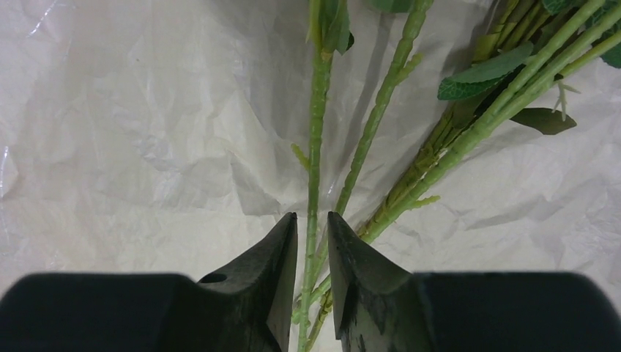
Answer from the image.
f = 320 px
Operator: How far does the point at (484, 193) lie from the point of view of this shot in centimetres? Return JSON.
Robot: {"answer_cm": 15.4}
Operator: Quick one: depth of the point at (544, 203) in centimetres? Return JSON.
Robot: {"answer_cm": 15.3}
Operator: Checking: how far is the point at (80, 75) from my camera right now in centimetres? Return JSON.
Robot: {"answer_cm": 14.5}
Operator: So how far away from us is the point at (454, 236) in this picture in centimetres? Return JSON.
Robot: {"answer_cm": 16.8}
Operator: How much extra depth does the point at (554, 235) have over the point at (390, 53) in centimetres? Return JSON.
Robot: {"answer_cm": 4.1}
